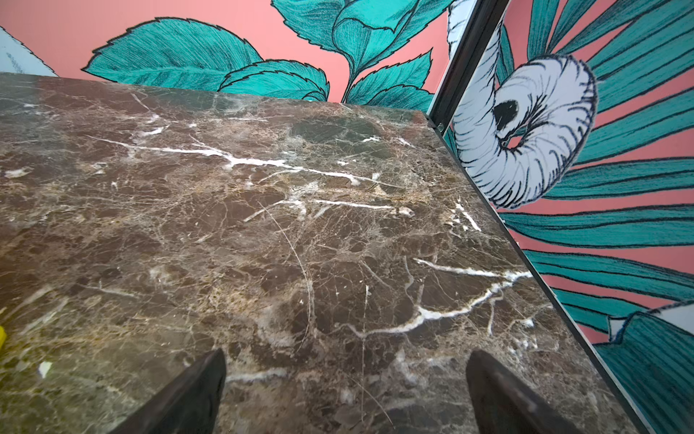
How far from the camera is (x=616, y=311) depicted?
22.4 cm

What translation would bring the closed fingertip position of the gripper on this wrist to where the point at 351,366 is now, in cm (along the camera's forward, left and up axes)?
(6.0, -0.6, -3.5)

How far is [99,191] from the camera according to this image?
20.4 cm

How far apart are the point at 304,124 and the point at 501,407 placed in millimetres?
315

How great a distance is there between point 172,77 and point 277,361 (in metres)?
0.393

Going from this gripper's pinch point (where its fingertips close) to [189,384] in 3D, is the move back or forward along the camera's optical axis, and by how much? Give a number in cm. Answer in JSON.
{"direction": "back", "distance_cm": 1.8}

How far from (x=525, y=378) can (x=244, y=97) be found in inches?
15.91

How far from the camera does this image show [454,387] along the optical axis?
157 mm

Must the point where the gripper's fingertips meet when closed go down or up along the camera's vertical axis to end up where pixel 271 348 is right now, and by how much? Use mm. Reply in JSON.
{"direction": "down", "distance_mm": 24}

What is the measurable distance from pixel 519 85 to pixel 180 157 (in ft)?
1.345

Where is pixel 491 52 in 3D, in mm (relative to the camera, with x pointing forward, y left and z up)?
(355, -215, 233)

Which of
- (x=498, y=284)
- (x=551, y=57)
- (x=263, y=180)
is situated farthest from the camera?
(x=551, y=57)

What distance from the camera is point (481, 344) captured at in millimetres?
177

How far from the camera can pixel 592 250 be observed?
0.786 ft

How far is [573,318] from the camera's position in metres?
0.258

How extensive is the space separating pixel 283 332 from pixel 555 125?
13.48 inches

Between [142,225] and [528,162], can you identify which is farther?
[528,162]

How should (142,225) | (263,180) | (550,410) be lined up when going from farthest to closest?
(263,180), (142,225), (550,410)

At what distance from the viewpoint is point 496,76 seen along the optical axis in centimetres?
34.7

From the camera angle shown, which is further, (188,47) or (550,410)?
(188,47)

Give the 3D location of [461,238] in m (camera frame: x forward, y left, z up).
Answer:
(0.239, -0.115, -0.014)

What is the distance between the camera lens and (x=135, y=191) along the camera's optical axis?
0.687 ft

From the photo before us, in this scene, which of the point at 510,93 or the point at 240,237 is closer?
the point at 240,237

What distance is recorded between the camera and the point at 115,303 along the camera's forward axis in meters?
0.155

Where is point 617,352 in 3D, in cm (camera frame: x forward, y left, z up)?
(22.4, -25.3, -11.2)

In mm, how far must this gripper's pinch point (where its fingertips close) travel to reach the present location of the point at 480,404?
49

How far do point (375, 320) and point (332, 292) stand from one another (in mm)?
36
